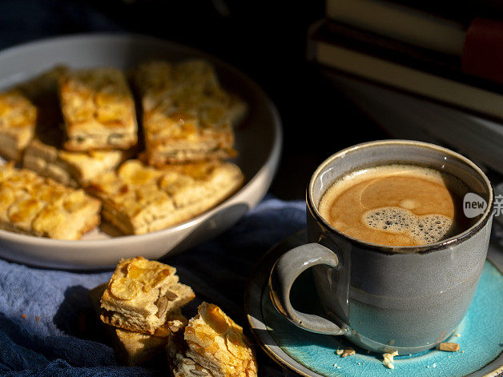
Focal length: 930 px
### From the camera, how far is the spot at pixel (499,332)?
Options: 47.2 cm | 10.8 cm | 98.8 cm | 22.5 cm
47.2 cm

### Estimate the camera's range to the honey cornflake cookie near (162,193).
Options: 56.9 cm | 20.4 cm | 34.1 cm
56.9 cm

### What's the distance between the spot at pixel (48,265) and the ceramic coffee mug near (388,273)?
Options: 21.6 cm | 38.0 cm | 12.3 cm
21.6 cm

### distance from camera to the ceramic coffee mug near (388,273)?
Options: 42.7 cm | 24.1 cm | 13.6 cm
42.7 cm

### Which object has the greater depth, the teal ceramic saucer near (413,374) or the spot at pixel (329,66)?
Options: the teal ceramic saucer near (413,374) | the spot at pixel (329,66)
the spot at pixel (329,66)

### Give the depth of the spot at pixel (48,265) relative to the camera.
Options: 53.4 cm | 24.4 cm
53.4 cm

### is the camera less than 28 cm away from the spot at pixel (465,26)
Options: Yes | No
No

